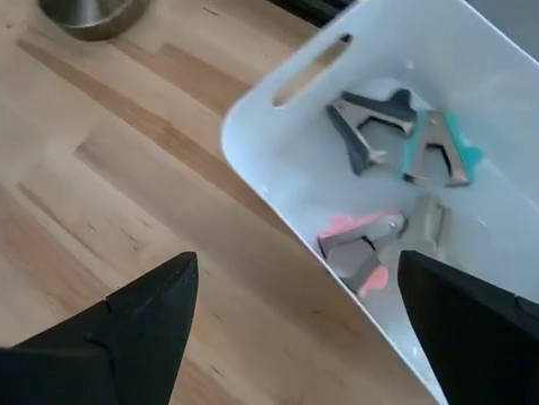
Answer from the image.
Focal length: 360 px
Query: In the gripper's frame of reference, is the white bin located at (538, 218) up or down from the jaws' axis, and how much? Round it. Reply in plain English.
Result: Shift 0.03 m down.
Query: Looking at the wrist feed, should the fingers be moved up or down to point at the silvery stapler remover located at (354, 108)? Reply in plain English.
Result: Up, in the image.
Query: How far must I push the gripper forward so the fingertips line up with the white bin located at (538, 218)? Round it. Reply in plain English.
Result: 0.11 m more.
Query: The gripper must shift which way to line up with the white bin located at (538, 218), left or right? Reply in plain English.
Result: For the white bin located at (538, 218), it's right.
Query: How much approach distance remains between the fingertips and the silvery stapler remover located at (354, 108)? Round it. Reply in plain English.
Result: 0.15 m along the approach axis.
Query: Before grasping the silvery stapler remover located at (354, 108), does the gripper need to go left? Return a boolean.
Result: false
